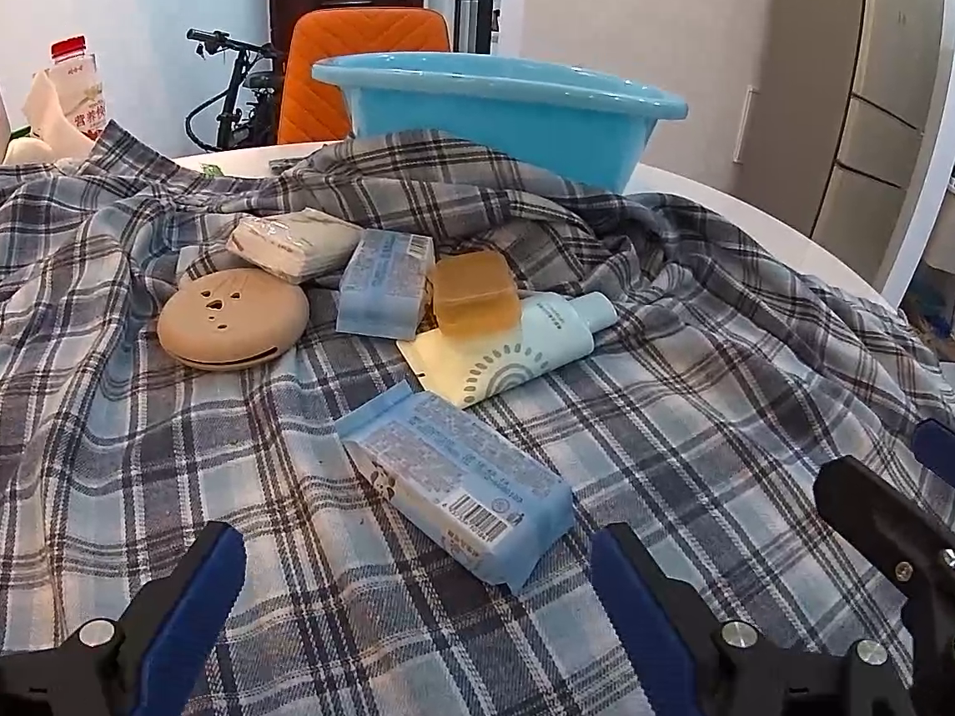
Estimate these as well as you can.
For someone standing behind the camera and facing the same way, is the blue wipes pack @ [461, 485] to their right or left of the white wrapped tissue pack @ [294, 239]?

Right

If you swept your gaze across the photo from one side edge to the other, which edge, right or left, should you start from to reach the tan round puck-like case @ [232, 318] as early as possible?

Left

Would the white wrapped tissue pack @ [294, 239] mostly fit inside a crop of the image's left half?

Yes

